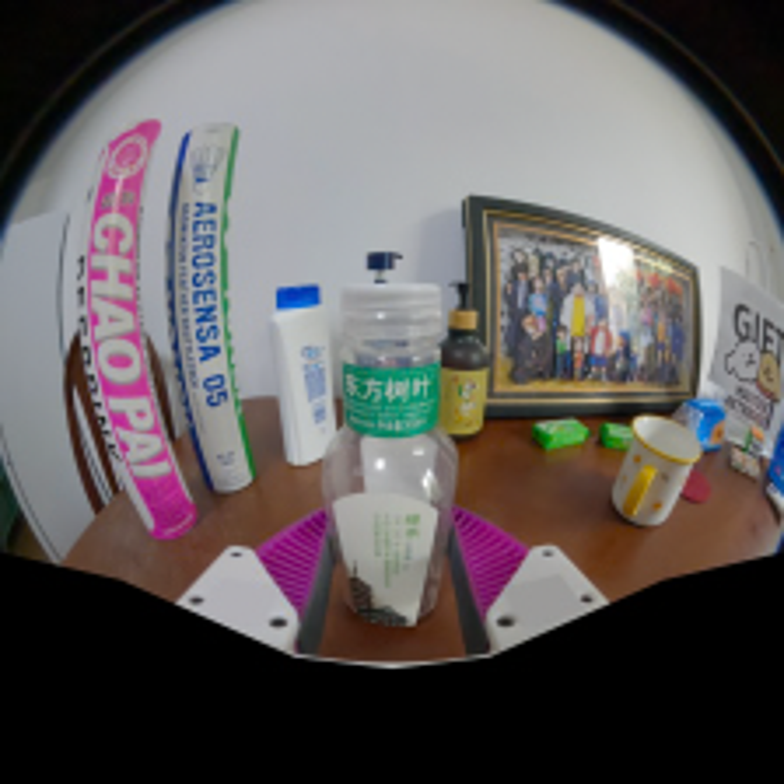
Hey, how would you shift the green label located at [376, 400] so it ends up where the mug located at [645, 470] is? Use the camera's left/right, up/down and forward/back.
1) 22.1 centimetres right / 6.5 centimetres up / 8.3 centimetres forward 2) 22.1 centimetres left / 6.5 centimetres up / 8.3 centimetres forward 3) 22.1 centimetres left / 6.5 centimetres down / 8.3 centimetres forward 4) 22.1 centimetres right / 6.5 centimetres down / 8.3 centimetres forward
4)

Is the gripper opening of 1 centimetre wide enough to fit around the green label?
1) Yes 2) No
2)

